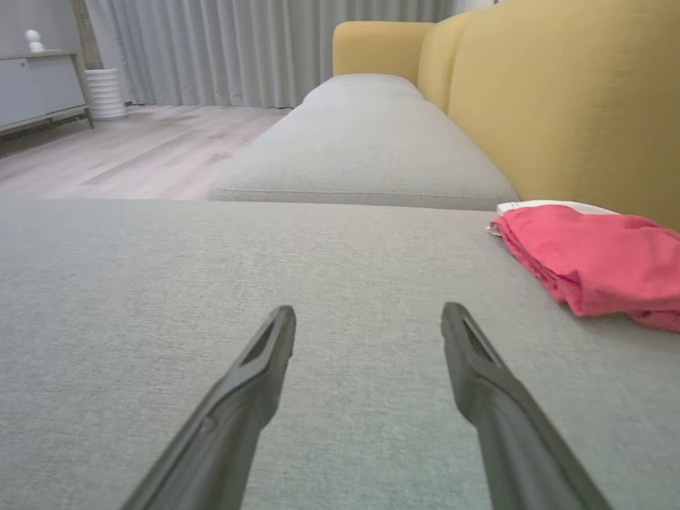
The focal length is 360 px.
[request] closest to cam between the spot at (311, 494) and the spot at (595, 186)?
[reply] spot at (311, 494)
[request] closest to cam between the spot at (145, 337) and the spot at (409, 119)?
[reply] spot at (145, 337)
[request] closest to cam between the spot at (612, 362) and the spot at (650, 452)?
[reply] spot at (650, 452)
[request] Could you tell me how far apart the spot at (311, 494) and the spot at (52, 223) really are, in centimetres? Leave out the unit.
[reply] 38.7
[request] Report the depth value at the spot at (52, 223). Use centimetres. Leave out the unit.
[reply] 38.1
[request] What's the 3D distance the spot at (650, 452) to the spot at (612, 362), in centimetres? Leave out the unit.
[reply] 6.0
